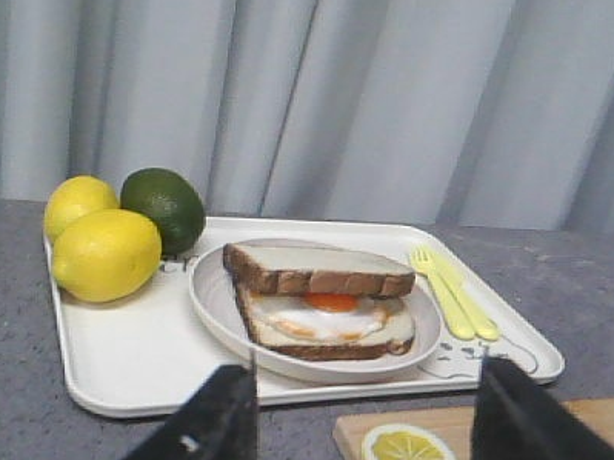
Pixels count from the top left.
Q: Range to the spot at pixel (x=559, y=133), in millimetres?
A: 879 millimetres
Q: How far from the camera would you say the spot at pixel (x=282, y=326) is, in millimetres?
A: 537 millimetres
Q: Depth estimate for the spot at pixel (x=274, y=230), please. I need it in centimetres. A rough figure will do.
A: 73 centimetres
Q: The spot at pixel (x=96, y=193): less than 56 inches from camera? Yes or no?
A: yes
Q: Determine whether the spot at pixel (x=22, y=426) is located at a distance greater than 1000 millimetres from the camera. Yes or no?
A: no
